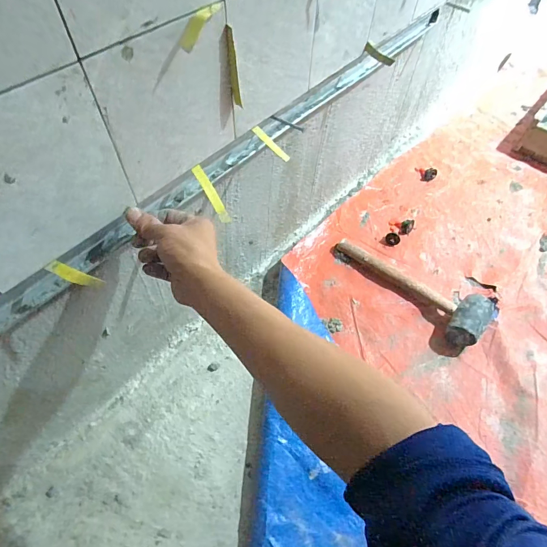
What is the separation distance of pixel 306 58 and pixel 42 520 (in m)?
0.763

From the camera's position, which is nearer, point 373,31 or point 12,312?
point 12,312

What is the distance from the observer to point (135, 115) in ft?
1.093

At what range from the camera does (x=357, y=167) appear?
0.936 metres

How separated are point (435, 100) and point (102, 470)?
1277 mm

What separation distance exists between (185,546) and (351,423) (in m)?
0.445

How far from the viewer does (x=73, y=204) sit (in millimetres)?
336

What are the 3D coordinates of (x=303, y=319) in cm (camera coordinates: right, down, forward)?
(5.8, 9.0, 71.6)

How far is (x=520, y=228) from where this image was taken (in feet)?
3.033

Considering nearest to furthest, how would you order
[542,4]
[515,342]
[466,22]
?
[515,342] → [466,22] → [542,4]

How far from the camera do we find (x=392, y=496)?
0.272 meters

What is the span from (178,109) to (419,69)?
758 mm

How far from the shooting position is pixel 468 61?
4.306ft

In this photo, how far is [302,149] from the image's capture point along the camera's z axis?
0.665 metres

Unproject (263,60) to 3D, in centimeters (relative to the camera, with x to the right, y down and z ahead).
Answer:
(-1.1, -24.4, 42.2)

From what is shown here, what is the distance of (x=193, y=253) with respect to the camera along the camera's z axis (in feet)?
1.150

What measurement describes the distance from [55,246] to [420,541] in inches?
15.25

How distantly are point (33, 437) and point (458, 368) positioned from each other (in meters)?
0.732

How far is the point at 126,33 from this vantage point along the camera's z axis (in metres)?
0.284

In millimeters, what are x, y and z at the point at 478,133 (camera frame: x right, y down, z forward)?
(632, -431, 1135)

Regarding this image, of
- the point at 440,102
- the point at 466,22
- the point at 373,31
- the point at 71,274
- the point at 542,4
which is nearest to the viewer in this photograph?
the point at 71,274

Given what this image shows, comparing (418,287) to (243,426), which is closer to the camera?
(243,426)
